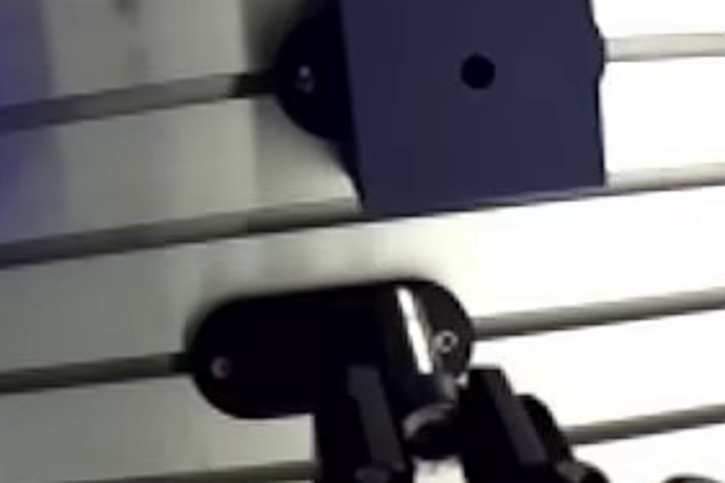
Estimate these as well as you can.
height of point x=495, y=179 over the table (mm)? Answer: 70 mm
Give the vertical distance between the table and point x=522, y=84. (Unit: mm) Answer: 70 mm
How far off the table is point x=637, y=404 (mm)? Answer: 0 mm
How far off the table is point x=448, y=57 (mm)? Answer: 71 mm
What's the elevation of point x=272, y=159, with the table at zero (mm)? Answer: 0 mm
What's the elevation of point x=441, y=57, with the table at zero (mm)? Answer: 71 mm
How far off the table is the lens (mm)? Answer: 353 mm
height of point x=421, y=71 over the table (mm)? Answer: 71 mm
